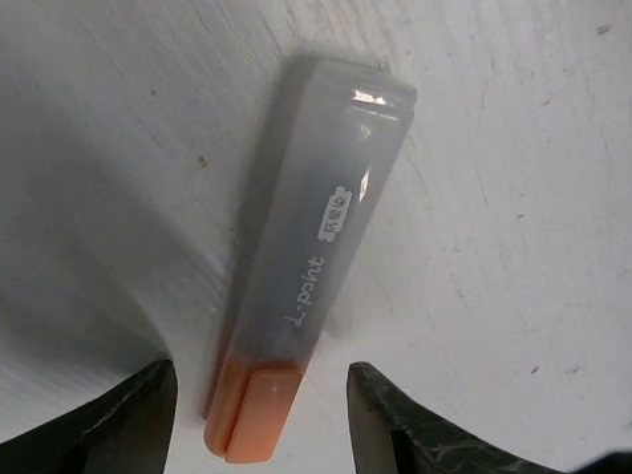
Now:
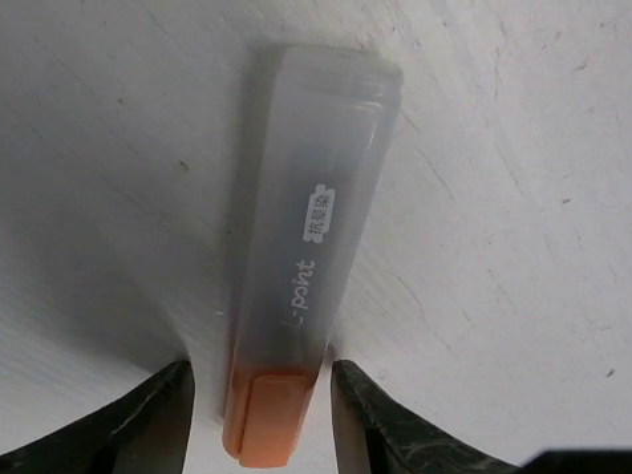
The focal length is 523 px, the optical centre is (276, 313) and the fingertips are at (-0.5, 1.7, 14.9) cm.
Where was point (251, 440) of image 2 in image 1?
[240, 436]
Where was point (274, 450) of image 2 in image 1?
[259, 446]
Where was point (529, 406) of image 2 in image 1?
[468, 401]
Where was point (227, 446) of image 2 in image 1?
[210, 444]
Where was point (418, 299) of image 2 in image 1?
[391, 299]
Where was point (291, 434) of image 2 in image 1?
[277, 430]
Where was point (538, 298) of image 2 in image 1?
[488, 301]
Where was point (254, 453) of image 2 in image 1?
[240, 449]
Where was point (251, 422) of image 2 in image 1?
[243, 419]
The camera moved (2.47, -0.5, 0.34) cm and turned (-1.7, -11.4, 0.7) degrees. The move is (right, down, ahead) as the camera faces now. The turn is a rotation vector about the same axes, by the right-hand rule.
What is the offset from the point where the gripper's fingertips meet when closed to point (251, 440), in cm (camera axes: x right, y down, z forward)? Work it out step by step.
Match in image 1: (240, 436)
Lens distortion: small
Without the rotation = (240, 436) rotated by (1.7, 11.4, -0.7) degrees = (346, 420)
Shift in x = 346 - 251 = 95 px
Pixels from centre = 346 - 276 = 70 px
Depth = (focal length · move right - pixels from centre · move ahead) / shift = (523 · 2.47 - 70 · 0.34) / 95 = (1291.81 - 23.8) / 95 = 1268.01 / 95 = 13.3 cm
Right of the camera = (x - centre x) · depth / focal length = (251 - 276) · 13.3 / 523 = -0.6 cm
Down from the camera = (y - centre y) · depth / focal length = (440 - 313) · 13.3 / 523 = 3.2 cm
Offset = (right, down, depth) - fingertips = (-0.6, 3.2, 13.3) - (-0.5, 1.7, 14.9) = (-0.1, 1.5, -1.6) cm
Between the fingers? yes
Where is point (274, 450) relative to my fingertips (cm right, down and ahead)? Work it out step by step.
Match in image 1: (259, 446)
Lens distortion: small
Without the rotation = (259, 446) rotated by (1.7, 11.4, -0.7) degrees = (365, 431)
Shift in x = 365 - 274 = 91 px
Pixels from centre = 365 - 276 = 89 px
Depth = (focal length · move right - pixels from centre · move ahead) / shift = (523 · 2.47 - 89 · 0.34) / 91 = (1291.81 - 30.26) / 91 = 1261.55 / 91 = 13.9 cm
Right of the camera = (x - centre x) · depth / focal length = (274 - 276) · 13.9 / 523 = -0.1 cm
Down from the camera = (y - centre y) · depth / focal length = (450 - 313) · 13.9 / 523 = 3.6 cm
Offset = (right, down, depth) - fingertips = (-0.1, 3.6, 13.9) - (-0.5, 1.7, 14.9) = (0.4, 1.9, -1.0) cm
Between the fingers? yes
